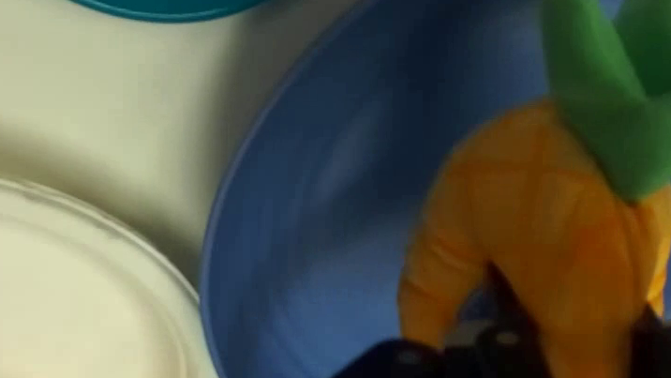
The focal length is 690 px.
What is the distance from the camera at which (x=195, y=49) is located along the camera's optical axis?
0.678 ft

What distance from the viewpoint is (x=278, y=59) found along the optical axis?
21.2 cm

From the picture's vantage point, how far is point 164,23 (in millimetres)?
194

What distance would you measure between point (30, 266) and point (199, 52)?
3.57 inches

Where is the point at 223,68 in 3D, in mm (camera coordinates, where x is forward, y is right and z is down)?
(211, -32, -36)

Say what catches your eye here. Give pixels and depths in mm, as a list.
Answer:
- blue plate (344, 193): 237 mm
- plush orange pineapple (554, 208): 141 mm

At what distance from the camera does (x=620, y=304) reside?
0.435 feet

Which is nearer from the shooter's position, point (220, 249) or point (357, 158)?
point (220, 249)

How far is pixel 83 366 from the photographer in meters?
0.261

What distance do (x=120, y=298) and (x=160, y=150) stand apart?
0.058 metres

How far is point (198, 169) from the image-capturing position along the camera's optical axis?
229 millimetres

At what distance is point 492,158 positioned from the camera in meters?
0.152

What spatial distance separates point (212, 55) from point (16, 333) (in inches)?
4.75

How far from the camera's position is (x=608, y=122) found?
5.44 inches

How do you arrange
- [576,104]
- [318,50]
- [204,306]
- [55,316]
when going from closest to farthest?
1. [576,104]
2. [318,50]
3. [204,306]
4. [55,316]

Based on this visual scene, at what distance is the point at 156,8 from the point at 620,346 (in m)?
0.143

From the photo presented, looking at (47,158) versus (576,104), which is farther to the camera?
(47,158)

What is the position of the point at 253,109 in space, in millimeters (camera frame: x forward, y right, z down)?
(220, -25, -25)
